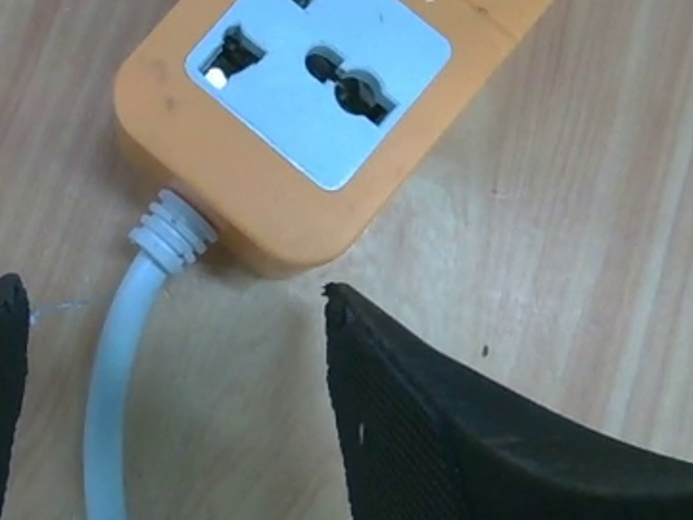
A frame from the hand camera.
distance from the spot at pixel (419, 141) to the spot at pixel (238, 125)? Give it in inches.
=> My estimate is 1.2 inches.
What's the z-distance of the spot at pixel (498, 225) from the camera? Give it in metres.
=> 0.178 metres from the camera.
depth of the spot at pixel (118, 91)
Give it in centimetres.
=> I'd estimate 13.2 centimetres.
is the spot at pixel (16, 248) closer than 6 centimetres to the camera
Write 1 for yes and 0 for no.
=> 0
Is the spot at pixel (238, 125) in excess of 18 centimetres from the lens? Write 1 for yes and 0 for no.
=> 0
